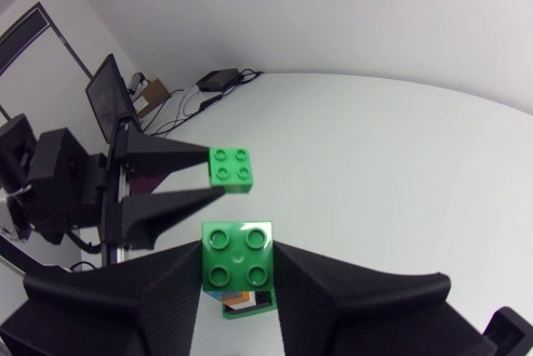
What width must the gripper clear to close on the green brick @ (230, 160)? Around 32 millimeters
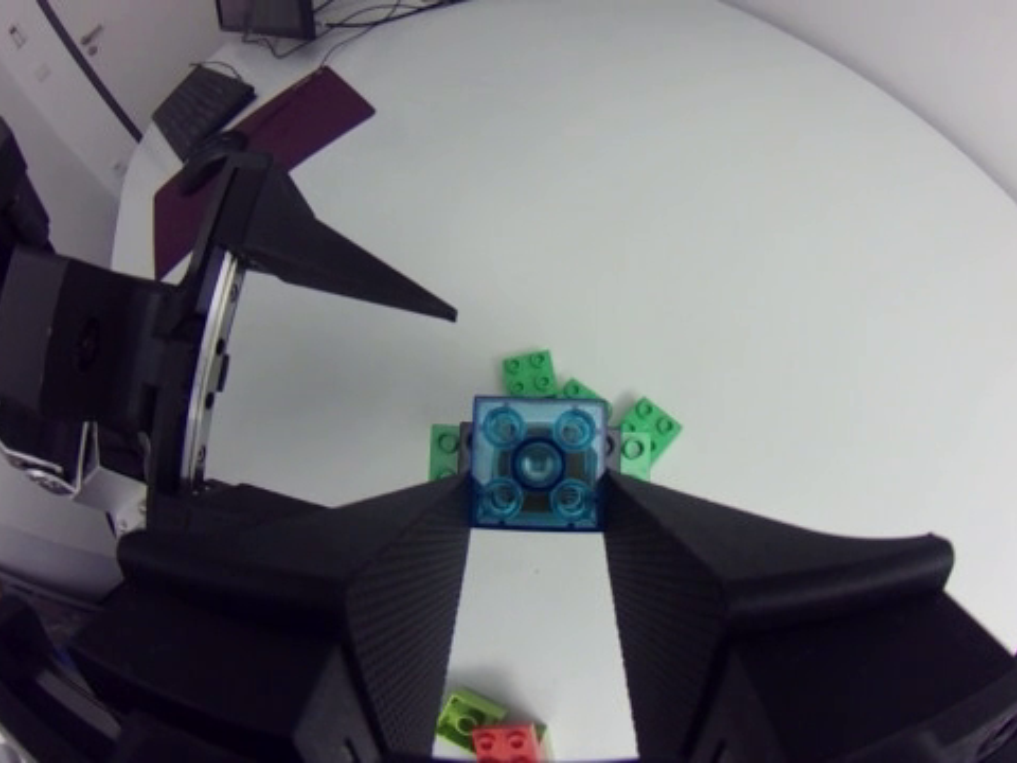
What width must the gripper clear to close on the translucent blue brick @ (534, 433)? Around 30 millimeters
